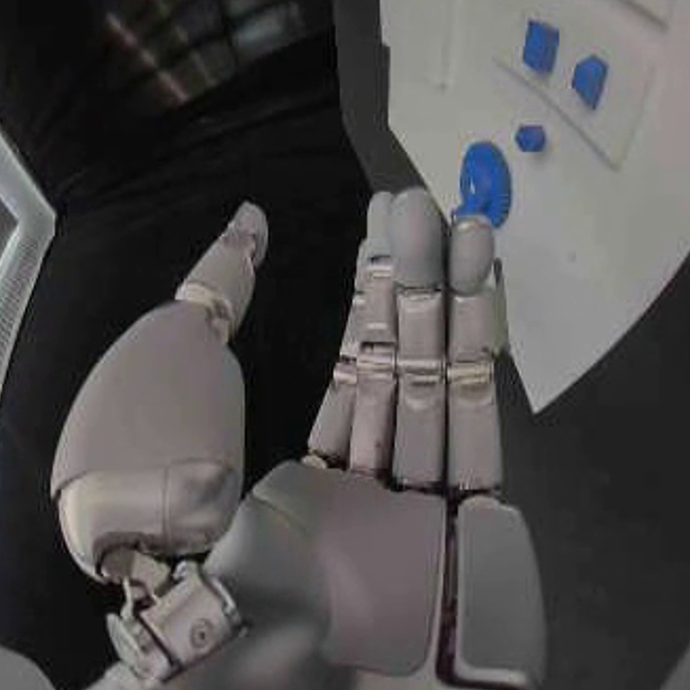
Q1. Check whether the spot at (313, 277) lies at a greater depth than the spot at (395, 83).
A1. Yes.

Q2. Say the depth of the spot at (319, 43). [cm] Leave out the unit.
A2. 78.8

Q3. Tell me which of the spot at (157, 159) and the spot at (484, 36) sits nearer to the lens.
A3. spot at (484, 36)

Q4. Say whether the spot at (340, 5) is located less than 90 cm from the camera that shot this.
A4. Yes.

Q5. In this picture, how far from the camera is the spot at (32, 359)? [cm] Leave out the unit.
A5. 80.1

